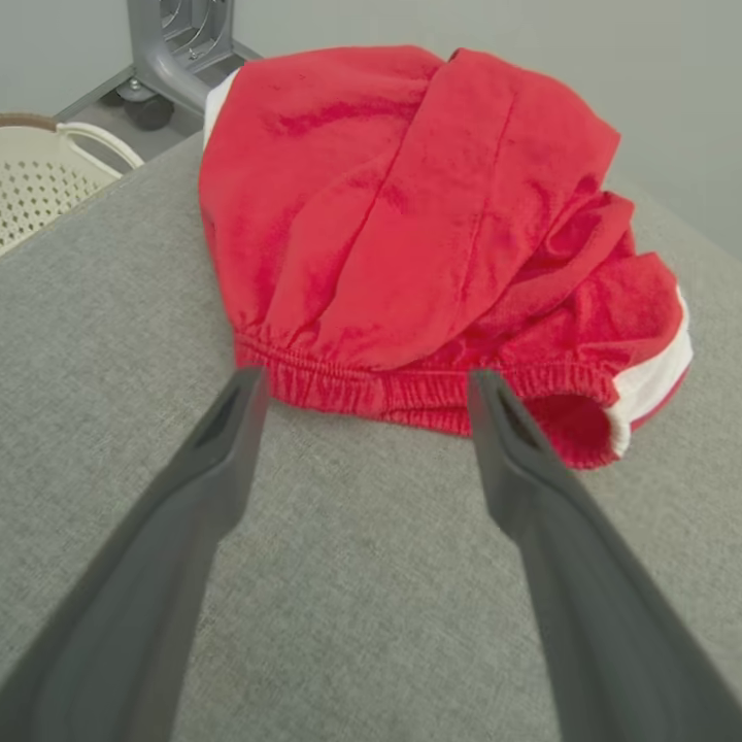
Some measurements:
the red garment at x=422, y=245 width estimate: 20.1 centimeters
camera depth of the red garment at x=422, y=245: 19.5 centimeters
